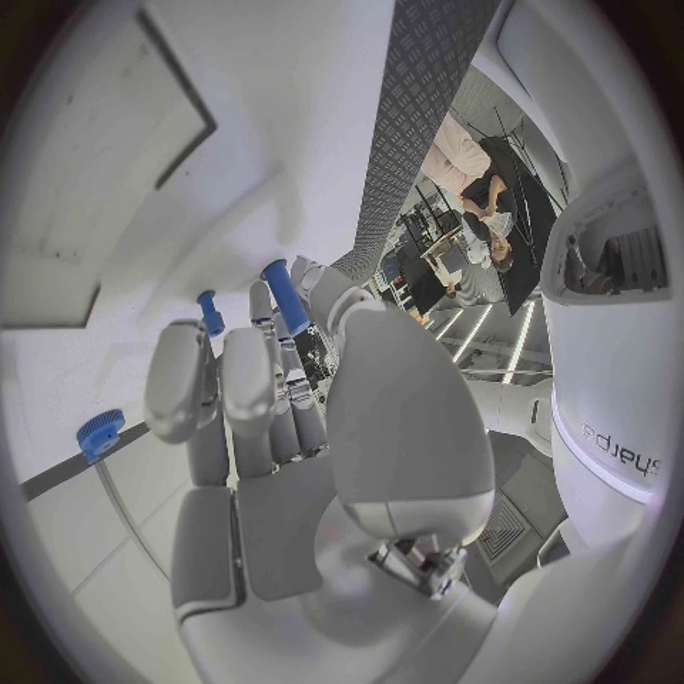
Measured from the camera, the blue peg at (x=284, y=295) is 125 mm away.
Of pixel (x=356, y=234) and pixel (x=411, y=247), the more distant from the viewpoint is pixel (x=411, y=247).
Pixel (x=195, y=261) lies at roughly 74 mm from the camera.
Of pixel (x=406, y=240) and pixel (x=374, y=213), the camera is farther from pixel (x=406, y=240).
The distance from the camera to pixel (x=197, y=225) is 60 mm.
